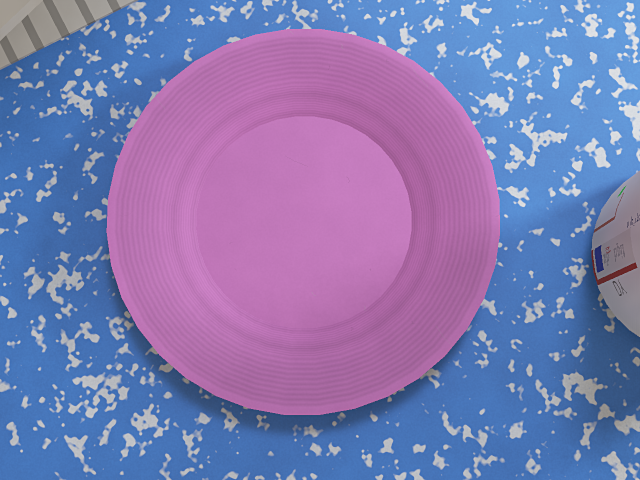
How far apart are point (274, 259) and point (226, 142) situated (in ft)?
0.178

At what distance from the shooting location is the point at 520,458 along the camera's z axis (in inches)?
15.19

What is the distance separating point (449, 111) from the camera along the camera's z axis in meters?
0.396

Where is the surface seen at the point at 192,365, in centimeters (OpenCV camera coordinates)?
(-5.1, 5.0, 38.0)

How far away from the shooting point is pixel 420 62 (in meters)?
0.414

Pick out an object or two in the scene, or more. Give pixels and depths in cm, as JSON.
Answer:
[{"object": "plate", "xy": [303, 222], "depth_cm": 39.9}]

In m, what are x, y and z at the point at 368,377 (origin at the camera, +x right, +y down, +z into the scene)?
(0.019, 0.055, 0.379)

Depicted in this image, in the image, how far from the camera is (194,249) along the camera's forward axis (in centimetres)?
39.7

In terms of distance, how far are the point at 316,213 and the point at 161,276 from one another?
69mm

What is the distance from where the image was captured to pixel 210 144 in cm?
40.2

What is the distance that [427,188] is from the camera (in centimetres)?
39.7

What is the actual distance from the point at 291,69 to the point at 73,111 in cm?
9.7

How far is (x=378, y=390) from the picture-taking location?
377 mm

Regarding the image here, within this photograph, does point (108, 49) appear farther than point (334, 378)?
Yes

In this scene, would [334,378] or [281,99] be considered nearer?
[334,378]

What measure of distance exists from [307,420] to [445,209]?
0.103 m

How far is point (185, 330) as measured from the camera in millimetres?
384
